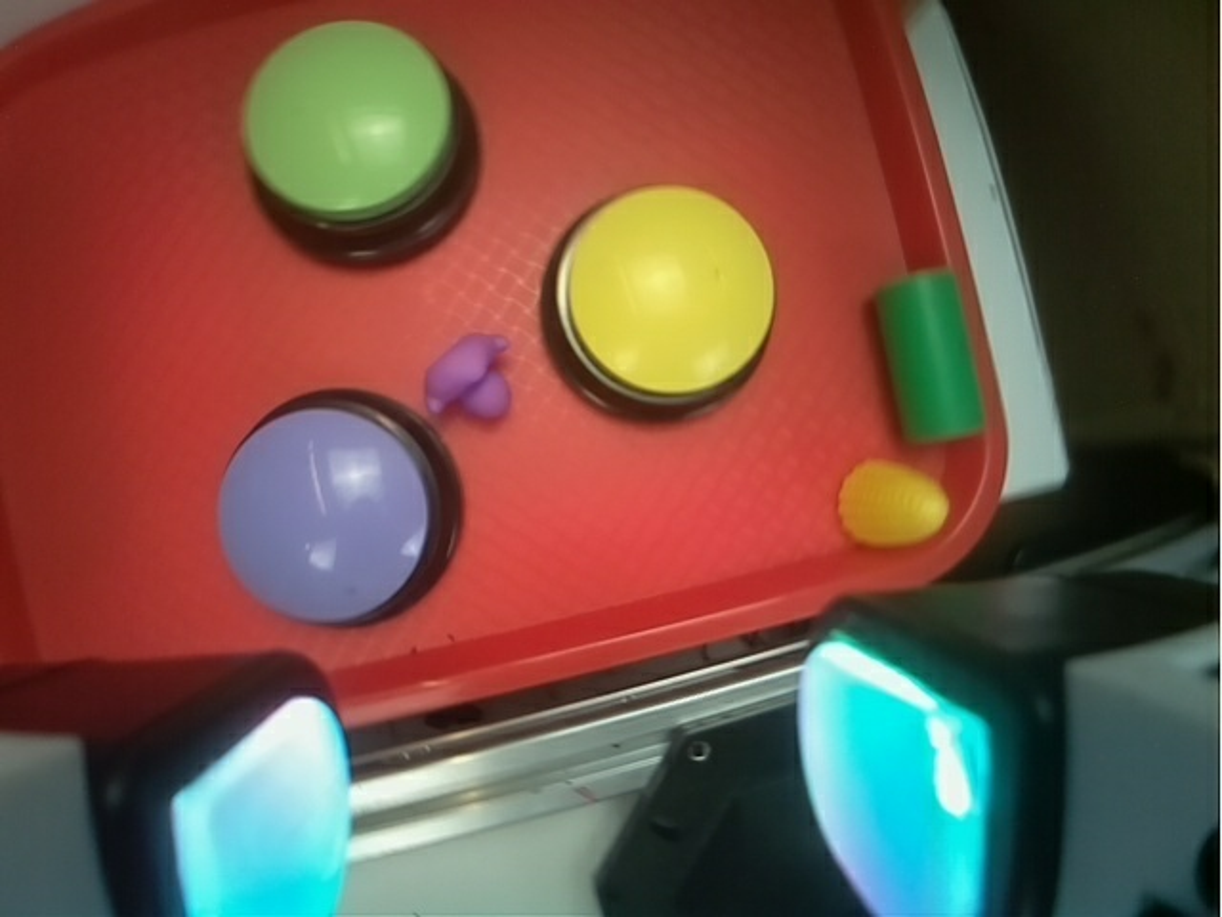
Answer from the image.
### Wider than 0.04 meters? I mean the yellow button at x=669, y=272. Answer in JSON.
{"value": true}

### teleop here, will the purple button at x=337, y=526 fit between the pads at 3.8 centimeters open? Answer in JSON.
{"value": false}

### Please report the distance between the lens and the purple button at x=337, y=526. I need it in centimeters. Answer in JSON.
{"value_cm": 20.6}

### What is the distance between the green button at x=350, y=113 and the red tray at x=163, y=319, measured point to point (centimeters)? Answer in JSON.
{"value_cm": 10.7}

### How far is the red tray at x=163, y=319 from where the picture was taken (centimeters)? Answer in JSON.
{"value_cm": 23.4}

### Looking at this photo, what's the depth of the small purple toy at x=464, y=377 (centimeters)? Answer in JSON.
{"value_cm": 21.0}

